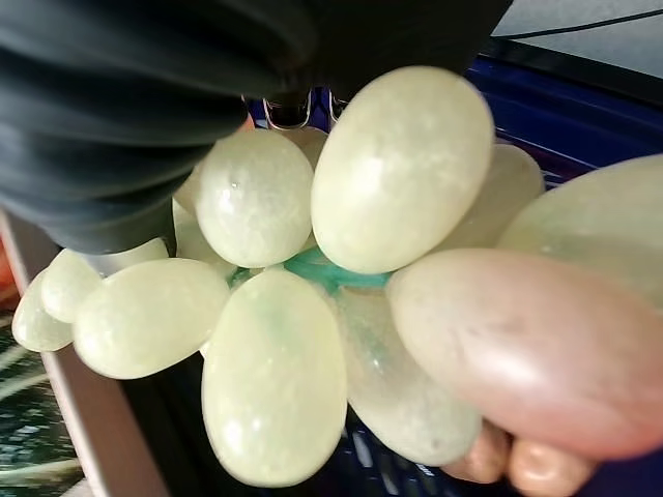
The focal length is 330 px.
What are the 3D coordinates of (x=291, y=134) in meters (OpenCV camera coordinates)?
(-0.009, -0.045, 0.113)

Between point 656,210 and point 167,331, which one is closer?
point 656,210

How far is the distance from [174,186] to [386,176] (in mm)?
42

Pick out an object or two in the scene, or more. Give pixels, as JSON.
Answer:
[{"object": "grapes", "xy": [342, 269]}]

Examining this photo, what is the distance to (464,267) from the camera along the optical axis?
66 mm

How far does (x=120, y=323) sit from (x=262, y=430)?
44 mm

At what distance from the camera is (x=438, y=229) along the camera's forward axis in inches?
2.71

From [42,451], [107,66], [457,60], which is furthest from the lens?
[42,451]

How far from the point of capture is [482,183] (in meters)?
0.067

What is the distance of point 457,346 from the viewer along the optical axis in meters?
0.064

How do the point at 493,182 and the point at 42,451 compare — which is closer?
the point at 493,182

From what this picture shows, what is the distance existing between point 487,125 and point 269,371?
69 millimetres

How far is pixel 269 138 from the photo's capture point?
7.7 cm

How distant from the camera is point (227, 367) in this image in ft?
0.263

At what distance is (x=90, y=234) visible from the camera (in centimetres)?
6.8

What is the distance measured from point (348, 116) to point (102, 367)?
8.7 centimetres

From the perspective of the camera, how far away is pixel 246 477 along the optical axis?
0.076m

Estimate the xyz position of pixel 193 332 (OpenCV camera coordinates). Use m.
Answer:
(-0.034, 0.019, 0.090)
